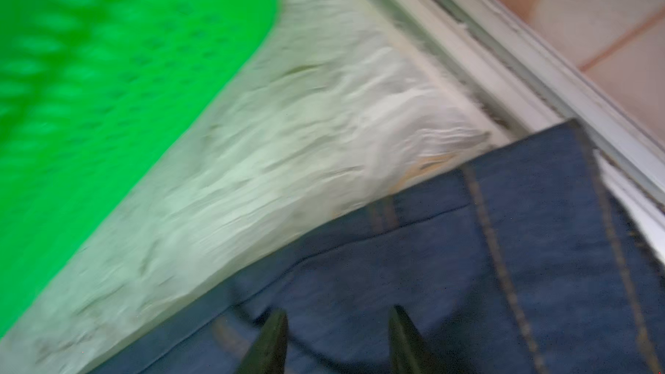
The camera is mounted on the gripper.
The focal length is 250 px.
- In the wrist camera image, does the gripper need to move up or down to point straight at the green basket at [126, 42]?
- up
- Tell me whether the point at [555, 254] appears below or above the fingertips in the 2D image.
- above
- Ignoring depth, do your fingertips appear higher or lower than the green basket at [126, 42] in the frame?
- lower
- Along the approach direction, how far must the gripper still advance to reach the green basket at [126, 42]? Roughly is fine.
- 22 mm
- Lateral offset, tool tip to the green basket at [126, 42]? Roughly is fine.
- left 60 mm
